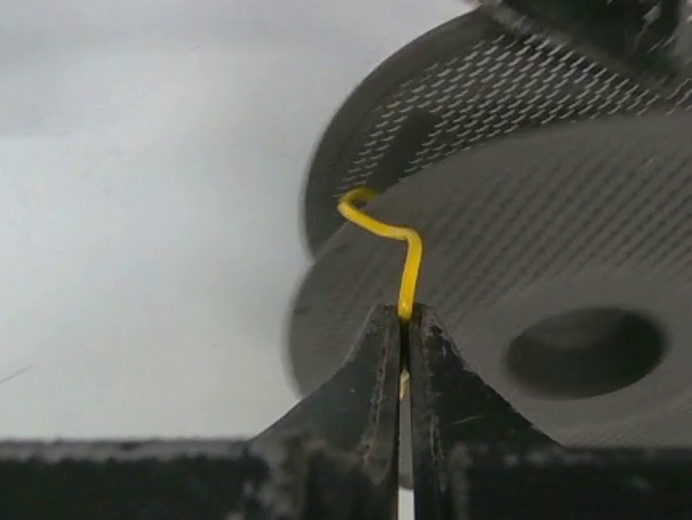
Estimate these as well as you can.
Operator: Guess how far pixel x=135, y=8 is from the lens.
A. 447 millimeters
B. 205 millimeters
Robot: A
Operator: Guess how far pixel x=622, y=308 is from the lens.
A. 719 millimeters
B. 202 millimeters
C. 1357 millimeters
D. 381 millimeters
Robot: B
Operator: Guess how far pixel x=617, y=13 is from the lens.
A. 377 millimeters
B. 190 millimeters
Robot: B
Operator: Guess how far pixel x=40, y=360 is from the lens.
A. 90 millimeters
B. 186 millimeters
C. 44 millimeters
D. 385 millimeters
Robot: D
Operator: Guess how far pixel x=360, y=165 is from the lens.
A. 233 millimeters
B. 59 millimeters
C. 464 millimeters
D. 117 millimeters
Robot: A
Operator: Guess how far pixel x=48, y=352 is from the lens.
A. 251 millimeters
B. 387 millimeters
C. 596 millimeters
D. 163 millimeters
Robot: B
